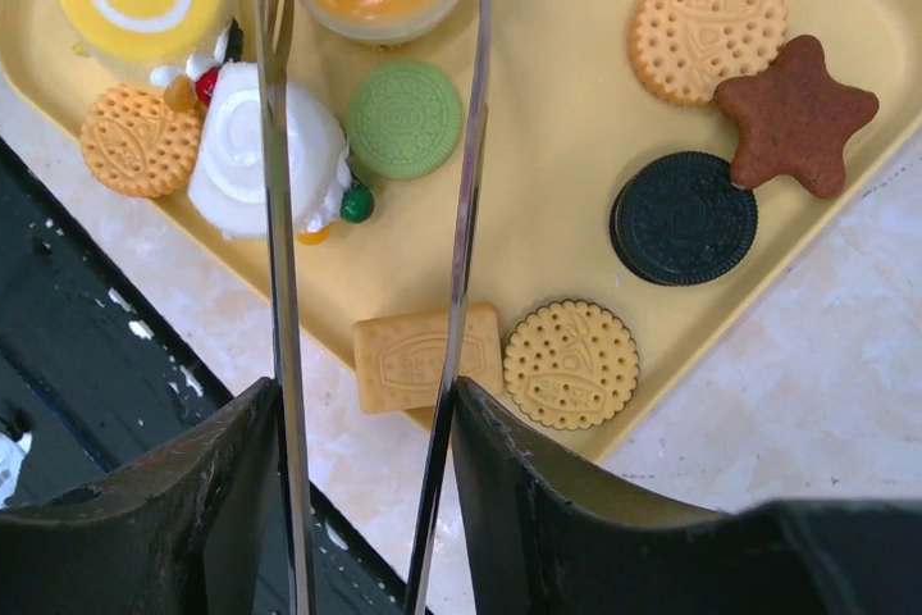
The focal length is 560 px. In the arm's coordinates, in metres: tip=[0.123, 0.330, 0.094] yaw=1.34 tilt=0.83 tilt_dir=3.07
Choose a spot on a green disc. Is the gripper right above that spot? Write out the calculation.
Green disc: pixel (405, 114)
Spot straight below the gripper: (395, 359)
Error right in the image ≈ 0.003 m
Error up in the image ≈ 0.091 m
Image right, in the arm's axes = (cos(yaw), sin(yaw)) = (cos(1.34), sin(1.34)) = (0.229, 0.973)
Image up, in the arm's axes = (-sin(yaw), cos(yaw)) = (-0.973, 0.229)
Move = error right × image right + error up × image up = 0.003 × (0.229, 0.973) + 0.091 × (-0.973, 0.229) = (-0.088, 0.024) m
Target = tip + move = (0.123, 0.330) + (-0.088, 0.024) = (0.035, 0.354) m
Distance to move = √((-0.088)² + 0.024²) = 0.091 m
Lined up (within 0.02 m)? 0.091 ≥ 0.02, so no
